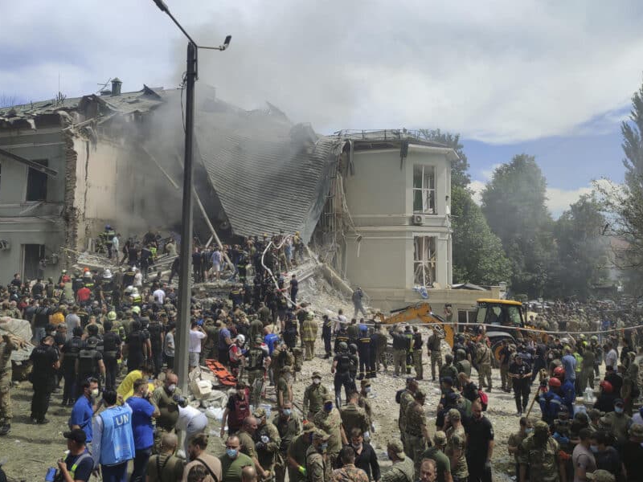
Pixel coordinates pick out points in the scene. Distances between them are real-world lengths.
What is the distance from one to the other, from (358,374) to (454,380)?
12.5ft

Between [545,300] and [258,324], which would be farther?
[545,300]

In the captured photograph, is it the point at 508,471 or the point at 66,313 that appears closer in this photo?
the point at 508,471

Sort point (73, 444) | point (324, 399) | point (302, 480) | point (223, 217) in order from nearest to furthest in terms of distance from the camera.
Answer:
point (73, 444)
point (302, 480)
point (324, 399)
point (223, 217)

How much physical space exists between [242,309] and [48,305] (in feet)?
17.1

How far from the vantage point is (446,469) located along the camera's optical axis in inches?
221

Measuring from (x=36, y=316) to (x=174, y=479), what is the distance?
887cm

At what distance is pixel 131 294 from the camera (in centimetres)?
1510

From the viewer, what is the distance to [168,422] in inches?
262

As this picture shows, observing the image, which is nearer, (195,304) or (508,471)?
(508,471)

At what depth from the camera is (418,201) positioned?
2687 centimetres

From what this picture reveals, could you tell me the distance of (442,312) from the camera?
25.0 meters

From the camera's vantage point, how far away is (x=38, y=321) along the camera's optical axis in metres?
12.3

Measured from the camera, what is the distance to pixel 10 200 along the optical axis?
2290 cm

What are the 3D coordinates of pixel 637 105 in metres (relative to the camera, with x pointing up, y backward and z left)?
(10.87, -42.00, -25.35)

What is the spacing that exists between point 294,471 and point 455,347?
7.09 metres

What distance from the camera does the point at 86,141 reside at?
72.9ft

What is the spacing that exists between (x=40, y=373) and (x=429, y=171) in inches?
858

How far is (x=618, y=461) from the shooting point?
6127 millimetres

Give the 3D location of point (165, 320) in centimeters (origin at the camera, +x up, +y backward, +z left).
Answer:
(-190, -1211, 370)

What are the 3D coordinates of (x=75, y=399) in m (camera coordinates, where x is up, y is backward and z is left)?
(-3.00, -9.57, 4.65)

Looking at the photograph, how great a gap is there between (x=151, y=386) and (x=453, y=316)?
60.0 feet

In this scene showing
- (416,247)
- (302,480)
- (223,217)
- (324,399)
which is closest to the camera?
(302,480)
